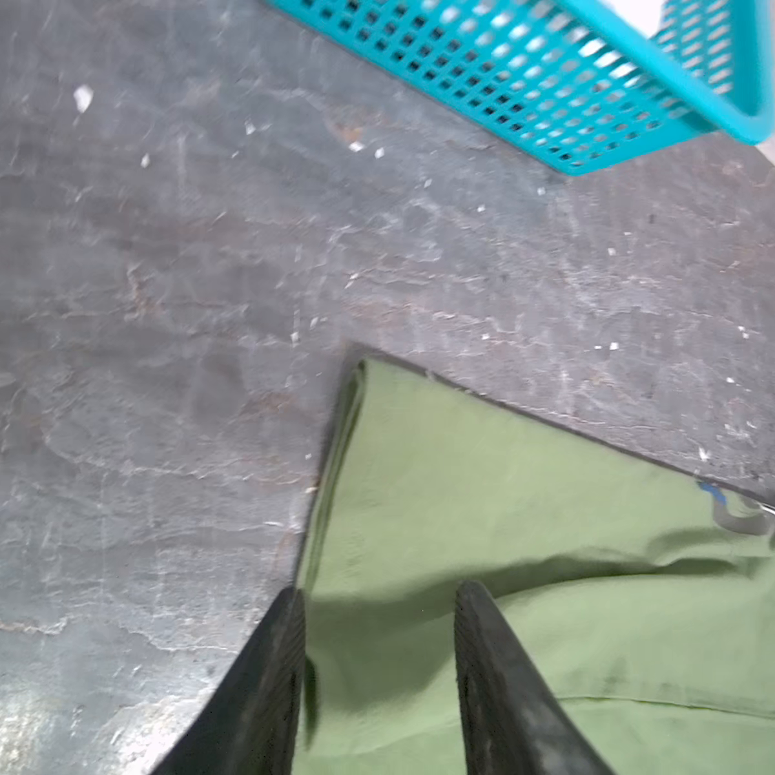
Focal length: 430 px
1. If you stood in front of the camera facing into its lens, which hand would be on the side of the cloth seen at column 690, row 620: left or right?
Left
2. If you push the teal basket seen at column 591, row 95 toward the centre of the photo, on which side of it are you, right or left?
Right
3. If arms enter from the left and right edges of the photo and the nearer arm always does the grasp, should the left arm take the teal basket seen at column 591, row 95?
No
